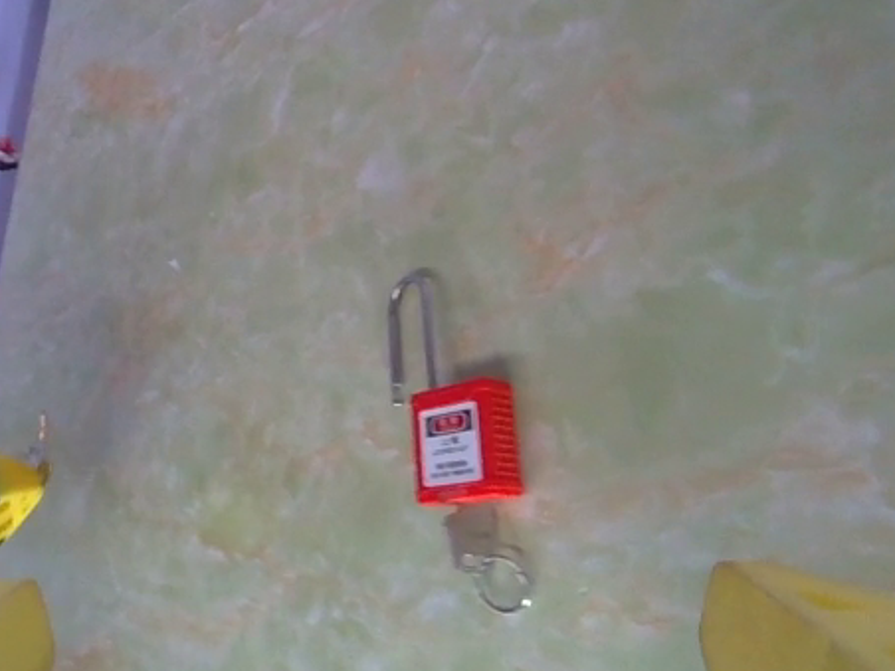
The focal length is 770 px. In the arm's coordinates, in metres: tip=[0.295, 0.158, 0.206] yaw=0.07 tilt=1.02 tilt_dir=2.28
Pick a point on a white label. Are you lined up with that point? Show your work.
White label: at (448, 428)
Going straight down, the gripper lands at: (833, 571)
Error right in the picture ≈ -0.119 m
Error up in the picture ≈ 0.055 m
Picture right, in the arm's axes = (cos(yaw), sin(yaw)) = (cos(0.07), sin(0.07)) = (0.998, 0.070)
Picture up, in the arm's axes = (-sin(yaw), cos(yaw)) = (-0.070, 0.998)
Move = error right × picture right + error up × picture up = -0.119 × (0.998, 0.070) + 0.055 × (-0.070, 0.998) = (-0.123, 0.047) m
New position = tip + move = (0.295, 0.158) + (-0.123, 0.047) = (0.172, 0.205) m
Distance to move = √((-0.123)² + 0.047²) = 0.132 m
Lined up (within 0.02 m)? 0.132 ≥ 0.02, so no
